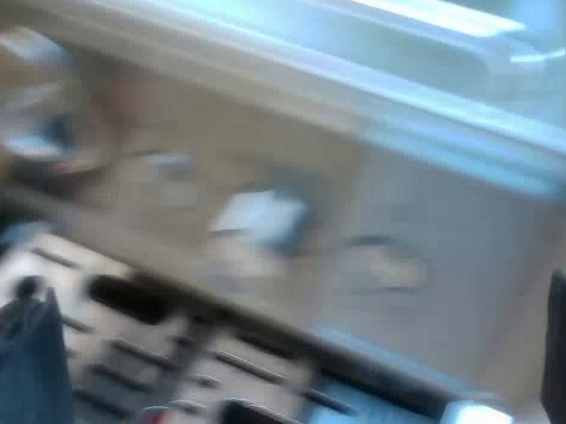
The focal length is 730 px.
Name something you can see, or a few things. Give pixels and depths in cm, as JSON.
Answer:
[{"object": "slotted drip tray", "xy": [209, 398], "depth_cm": 38.6}]

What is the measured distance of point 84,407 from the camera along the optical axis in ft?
1.264

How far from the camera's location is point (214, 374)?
0.395 metres

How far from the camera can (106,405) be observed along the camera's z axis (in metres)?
0.385

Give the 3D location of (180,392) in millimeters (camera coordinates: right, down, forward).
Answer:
(-53, 94, 389)

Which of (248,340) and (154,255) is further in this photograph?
(248,340)

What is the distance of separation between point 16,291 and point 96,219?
0.746ft

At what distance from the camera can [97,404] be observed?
38.6 cm

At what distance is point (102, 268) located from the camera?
0.440 meters

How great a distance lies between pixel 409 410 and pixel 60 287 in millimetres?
208

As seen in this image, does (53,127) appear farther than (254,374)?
No

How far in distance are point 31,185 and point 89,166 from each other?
1.09 inches

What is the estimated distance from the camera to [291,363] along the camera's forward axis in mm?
397

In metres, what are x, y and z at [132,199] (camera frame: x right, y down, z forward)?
(-0.044, -0.004, 0.219)

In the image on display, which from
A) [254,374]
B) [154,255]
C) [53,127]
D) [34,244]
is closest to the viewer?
[53,127]

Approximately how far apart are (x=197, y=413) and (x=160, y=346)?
4.5 cm

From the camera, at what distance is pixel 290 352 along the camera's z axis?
0.401 m

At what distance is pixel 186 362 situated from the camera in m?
0.400
